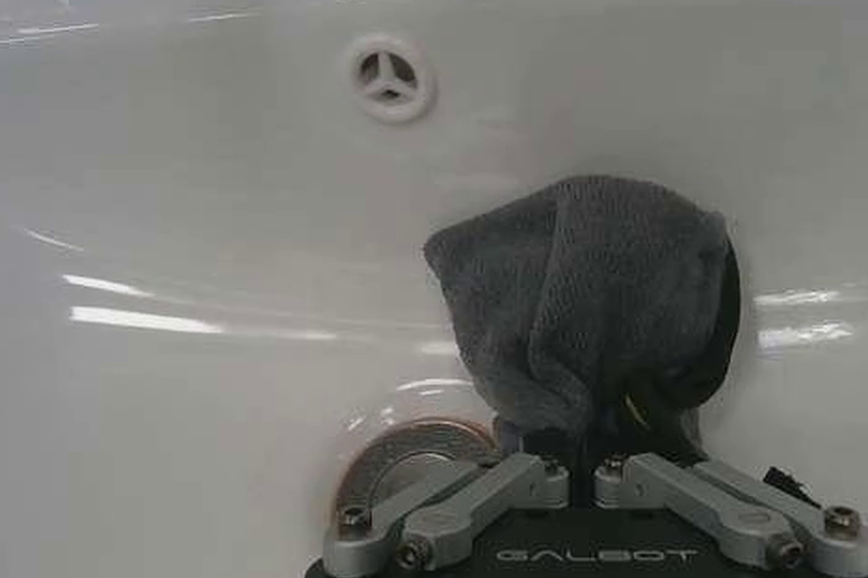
Operator: Planning a pinch grasp on the drain @ (x=389, y=73): how wide is it?
Robot: I'd put it at 2.4 cm.
Operator: Need depth of the drain @ (x=389, y=73) from the camera.
Robot: Approximately 21.4 cm.
